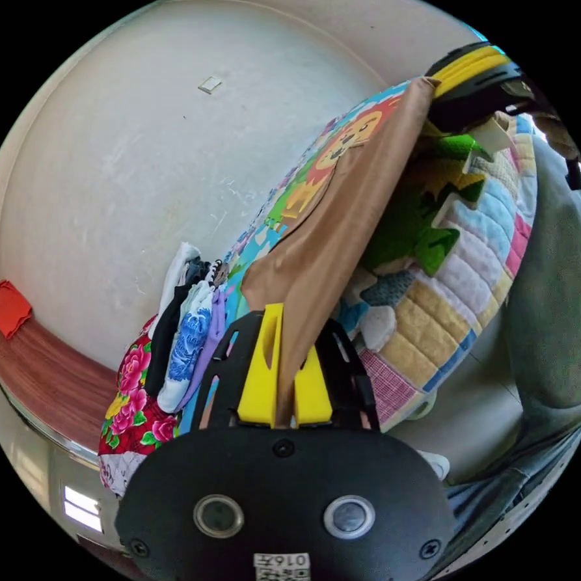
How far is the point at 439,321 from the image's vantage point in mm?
153

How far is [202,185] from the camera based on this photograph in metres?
0.972

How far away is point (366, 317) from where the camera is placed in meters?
0.172

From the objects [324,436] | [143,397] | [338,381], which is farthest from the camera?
[143,397]

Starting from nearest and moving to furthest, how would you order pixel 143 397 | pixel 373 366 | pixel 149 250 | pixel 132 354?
pixel 373 366 < pixel 143 397 < pixel 132 354 < pixel 149 250

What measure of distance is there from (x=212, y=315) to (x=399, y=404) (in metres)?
0.567

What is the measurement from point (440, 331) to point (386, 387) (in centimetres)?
8.6

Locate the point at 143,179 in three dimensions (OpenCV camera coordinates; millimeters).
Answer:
(-913, -716, 800)

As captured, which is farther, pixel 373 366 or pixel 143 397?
pixel 143 397

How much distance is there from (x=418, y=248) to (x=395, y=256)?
2.6 centimetres

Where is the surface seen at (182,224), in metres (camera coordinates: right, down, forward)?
(-0.703, -0.443, 1.036)

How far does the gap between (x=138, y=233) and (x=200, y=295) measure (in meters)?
0.864

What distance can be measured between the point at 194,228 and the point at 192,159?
456 millimetres

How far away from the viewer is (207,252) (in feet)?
3.882

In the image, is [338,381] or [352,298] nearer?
[338,381]

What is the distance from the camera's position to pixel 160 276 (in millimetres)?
1127

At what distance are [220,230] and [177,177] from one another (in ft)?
1.499

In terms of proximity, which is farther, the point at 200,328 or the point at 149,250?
the point at 149,250

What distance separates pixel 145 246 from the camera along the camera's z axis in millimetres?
993

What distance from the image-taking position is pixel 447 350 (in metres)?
0.148

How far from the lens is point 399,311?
0.172 m

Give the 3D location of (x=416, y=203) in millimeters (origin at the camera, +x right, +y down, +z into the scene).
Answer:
(138, -97, 161)

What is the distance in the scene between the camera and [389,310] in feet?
0.511
